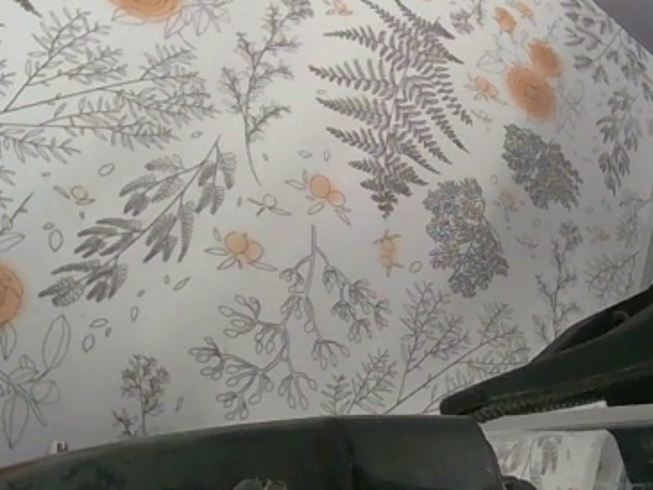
For this image, determine the depth of the spot at 228,378. In centimetres, please.
approximately 31 cm
Is it the spot at 501,397 or the spot at 376,269 that's closer to the camera?
the spot at 501,397
is the camera less than 60 cm away from the spot at 92,63
(yes/no)
yes
Can you measure the spot at 376,269 to the spot at 92,63 in centimetres?
approximately 16 cm
Can you tell how far the spot at 347,145 is from the camera in centimetres?
approximately 40 cm
